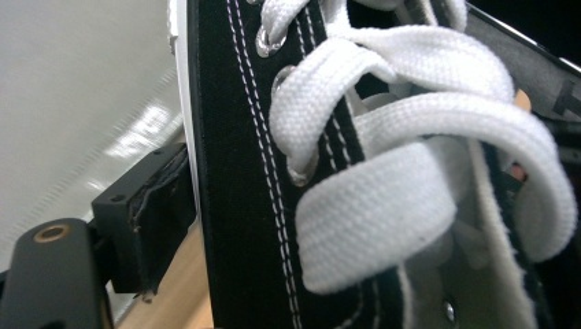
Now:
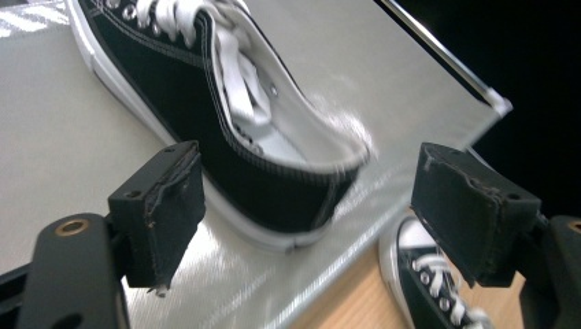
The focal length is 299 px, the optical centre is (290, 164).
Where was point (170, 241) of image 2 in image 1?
on the gripper
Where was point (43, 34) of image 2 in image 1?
out of view
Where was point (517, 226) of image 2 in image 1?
on the gripper
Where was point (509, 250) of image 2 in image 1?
on the gripper
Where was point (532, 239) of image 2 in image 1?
on the gripper
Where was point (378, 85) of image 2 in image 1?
out of view
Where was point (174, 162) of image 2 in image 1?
on the gripper
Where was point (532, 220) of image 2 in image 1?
on the gripper
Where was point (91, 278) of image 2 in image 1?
on the gripper
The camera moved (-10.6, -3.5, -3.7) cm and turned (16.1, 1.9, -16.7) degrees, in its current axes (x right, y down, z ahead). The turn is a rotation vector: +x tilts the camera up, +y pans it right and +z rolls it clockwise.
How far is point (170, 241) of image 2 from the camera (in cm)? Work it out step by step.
In image 1: it moves with the camera, so can't triangulate
Estimated depth ≈ 7.8 cm
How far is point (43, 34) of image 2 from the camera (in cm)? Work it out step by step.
In image 1: out of view, so can't triangulate
Estimated depth ≈ 22.2 cm
